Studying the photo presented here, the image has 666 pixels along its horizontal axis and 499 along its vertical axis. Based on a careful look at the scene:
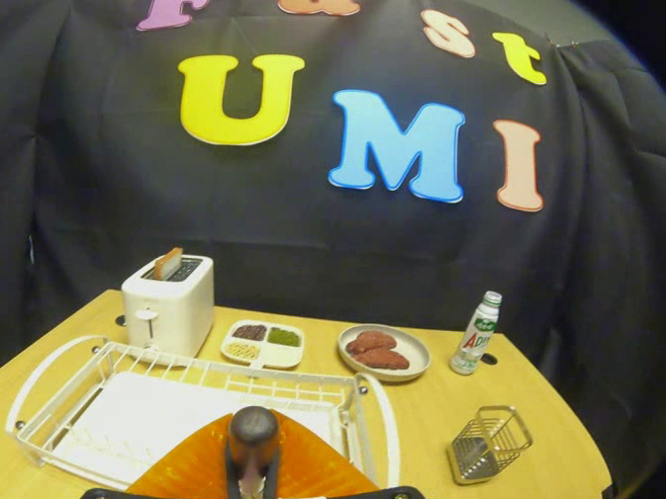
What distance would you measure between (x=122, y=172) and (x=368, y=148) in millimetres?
637

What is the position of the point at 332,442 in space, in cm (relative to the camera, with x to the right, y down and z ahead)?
(1.4, 28.7, 35.8)

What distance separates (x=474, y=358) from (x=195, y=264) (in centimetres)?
59.9

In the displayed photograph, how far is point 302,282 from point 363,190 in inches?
12.06

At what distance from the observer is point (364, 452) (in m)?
0.281

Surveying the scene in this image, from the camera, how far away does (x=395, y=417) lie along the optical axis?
1.426 ft

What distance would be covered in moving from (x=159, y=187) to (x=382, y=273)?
2.045ft

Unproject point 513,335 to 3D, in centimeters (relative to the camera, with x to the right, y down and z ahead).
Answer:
(61.4, 28.9, 92.0)

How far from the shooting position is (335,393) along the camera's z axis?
47.7cm

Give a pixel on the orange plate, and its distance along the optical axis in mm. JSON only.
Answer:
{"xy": [306, 467], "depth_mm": 84}

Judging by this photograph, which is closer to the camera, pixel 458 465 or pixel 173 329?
pixel 458 465

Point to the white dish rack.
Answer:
[47, 393]

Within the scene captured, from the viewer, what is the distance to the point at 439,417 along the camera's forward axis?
1.454ft

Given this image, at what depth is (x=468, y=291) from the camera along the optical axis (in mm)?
871

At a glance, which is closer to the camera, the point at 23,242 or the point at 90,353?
the point at 90,353

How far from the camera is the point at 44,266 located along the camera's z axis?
70.6cm

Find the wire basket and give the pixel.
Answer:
(488, 443)

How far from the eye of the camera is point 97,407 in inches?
12.00

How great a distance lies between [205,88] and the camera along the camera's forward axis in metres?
0.697

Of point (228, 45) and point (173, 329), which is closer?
point (173, 329)
